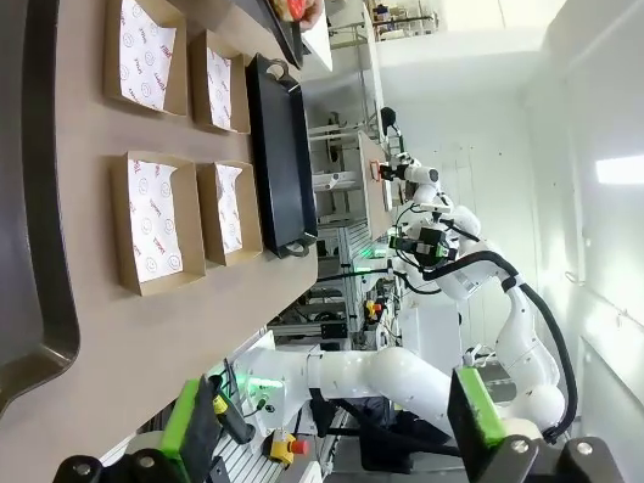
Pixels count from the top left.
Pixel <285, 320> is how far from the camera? 2.56 m
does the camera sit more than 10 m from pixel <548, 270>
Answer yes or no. no
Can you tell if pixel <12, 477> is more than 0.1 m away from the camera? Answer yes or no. yes
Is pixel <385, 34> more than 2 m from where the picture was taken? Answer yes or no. yes
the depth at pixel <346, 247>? 2.55 m
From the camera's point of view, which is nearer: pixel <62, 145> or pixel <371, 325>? pixel <62, 145>
